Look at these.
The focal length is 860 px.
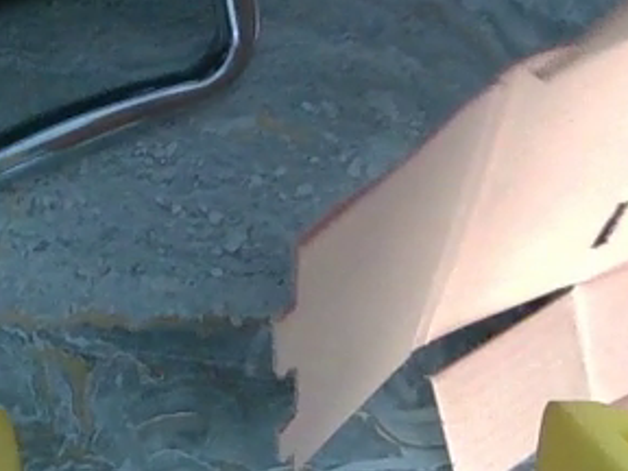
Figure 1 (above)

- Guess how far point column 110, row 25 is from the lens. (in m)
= 0.208
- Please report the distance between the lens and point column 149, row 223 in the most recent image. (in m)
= 0.203
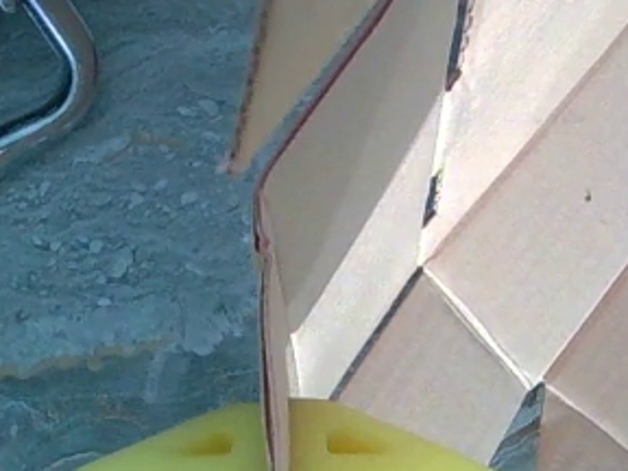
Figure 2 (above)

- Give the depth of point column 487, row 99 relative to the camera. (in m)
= 0.153
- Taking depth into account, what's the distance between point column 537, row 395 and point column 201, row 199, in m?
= 0.087
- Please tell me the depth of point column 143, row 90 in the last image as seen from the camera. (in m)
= 0.212
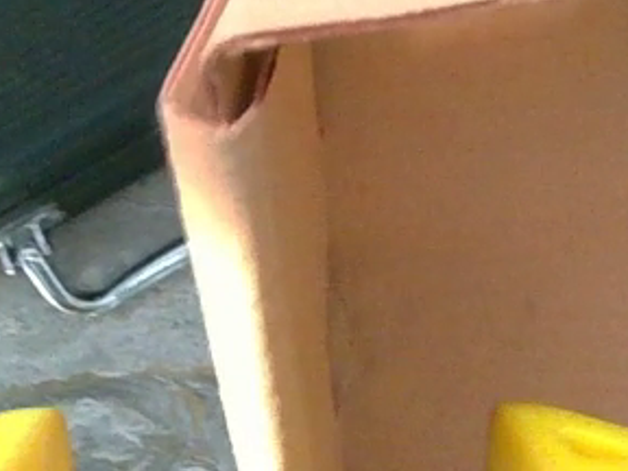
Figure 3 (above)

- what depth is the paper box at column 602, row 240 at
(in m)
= 0.135
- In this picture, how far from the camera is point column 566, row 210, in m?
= 0.132
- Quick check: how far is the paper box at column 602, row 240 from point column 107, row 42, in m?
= 0.193
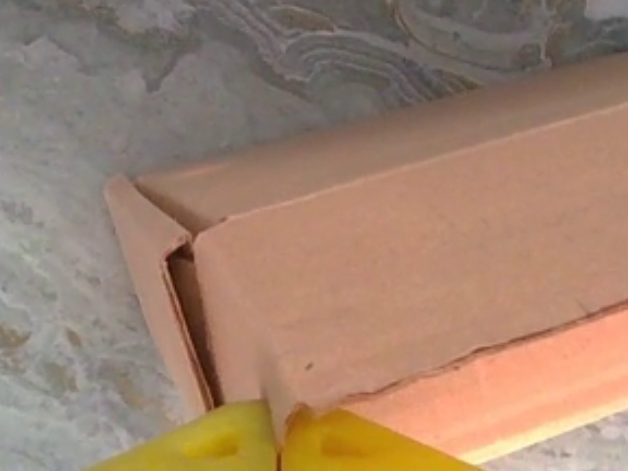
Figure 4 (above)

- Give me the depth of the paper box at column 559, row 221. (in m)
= 0.118
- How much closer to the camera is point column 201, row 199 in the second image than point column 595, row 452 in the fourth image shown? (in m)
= 0.048
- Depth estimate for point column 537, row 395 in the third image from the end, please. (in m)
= 0.189
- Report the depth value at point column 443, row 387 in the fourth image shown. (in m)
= 0.104
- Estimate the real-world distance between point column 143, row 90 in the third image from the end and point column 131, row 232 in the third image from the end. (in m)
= 0.037
